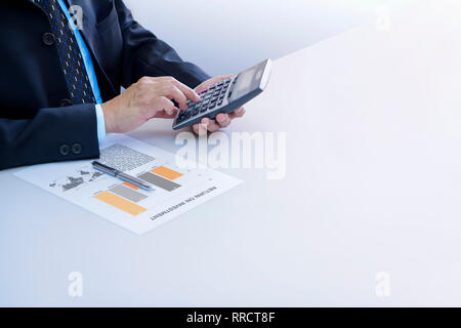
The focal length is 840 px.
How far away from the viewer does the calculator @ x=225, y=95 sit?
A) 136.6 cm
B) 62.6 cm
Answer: A
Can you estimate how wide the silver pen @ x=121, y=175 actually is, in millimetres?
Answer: 10 mm
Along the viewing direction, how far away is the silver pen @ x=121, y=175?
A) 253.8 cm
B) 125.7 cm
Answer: B
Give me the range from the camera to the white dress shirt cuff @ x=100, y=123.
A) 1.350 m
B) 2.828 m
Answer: A
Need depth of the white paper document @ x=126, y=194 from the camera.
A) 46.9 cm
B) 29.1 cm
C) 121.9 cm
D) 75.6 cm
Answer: C
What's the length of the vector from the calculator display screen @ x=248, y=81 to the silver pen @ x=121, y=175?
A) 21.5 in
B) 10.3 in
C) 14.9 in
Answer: B
